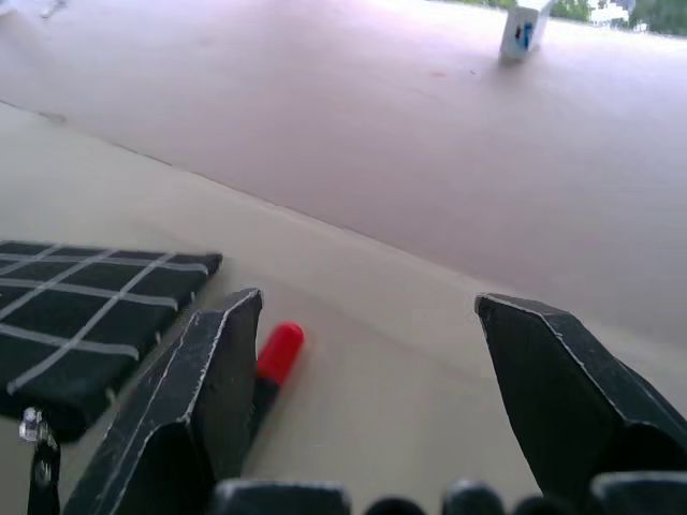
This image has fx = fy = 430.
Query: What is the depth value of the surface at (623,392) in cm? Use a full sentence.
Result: The depth of the surface at (623,392) is 6.1 centimetres.
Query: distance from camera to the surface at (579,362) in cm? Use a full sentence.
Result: The distance from the camera to the surface at (579,362) is 6.5 centimetres.
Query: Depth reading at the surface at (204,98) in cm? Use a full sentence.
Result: Along the camera's viewing axis, the surface at (204,98) is 35.8 centimetres out.
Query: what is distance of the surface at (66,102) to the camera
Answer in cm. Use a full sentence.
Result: The surface at (66,102) lies at roughly 36.8 centimetres from the camera.
